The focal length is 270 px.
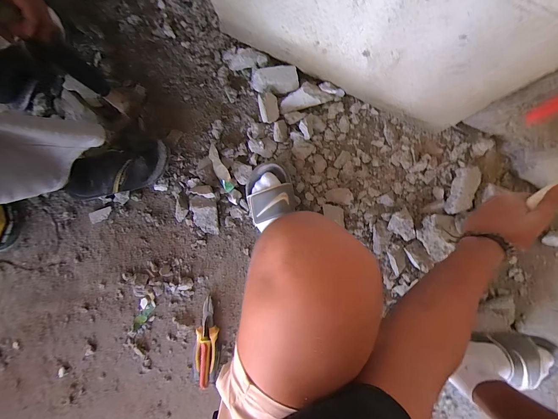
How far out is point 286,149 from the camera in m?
0.650

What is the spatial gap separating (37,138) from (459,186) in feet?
2.609

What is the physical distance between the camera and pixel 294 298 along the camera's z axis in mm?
186

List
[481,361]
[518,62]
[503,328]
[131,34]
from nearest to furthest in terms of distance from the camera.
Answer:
1. [518,62]
2. [481,361]
3. [503,328]
4. [131,34]

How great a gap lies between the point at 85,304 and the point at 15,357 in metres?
0.182

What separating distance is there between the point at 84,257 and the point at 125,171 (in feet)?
0.897

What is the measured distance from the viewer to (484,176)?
622 mm

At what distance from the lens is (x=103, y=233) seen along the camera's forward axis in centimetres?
70.0

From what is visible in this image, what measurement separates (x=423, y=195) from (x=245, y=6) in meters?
0.545

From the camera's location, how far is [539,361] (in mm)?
539

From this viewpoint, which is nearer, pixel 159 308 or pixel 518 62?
pixel 518 62

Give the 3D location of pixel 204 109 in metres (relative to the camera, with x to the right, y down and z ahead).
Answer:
(-0.186, -0.250, 0.685)

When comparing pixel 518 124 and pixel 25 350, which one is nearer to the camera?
pixel 518 124

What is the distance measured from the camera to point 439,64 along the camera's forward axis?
42.2cm

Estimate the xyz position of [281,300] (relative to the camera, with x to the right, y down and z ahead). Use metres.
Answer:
(0.002, 0.062, 0.188)

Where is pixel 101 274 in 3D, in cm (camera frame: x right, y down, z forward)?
(-45.8, 16.7, 70.7)

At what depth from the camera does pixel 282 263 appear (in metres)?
0.192

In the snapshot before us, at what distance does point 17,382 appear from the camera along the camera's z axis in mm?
705

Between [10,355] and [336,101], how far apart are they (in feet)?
3.067

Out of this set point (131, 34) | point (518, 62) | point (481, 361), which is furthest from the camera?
point (131, 34)

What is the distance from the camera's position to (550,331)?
0.637 metres

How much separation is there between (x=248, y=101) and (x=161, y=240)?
40.5 cm

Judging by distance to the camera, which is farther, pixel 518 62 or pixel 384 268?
pixel 384 268
